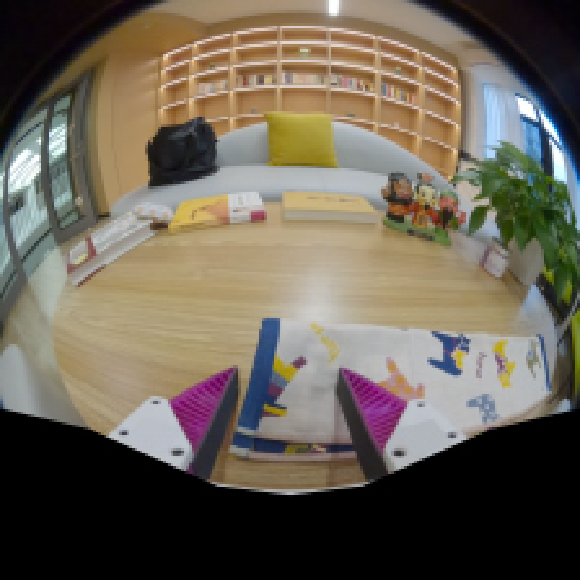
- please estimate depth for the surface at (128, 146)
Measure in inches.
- 63.1 inches
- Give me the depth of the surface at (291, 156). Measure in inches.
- 44.3 inches
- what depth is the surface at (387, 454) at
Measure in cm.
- 6.3 centimetres
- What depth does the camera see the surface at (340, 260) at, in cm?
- 34.5 centimetres
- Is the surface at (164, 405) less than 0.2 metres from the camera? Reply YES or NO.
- YES
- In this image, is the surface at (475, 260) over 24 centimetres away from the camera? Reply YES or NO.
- YES
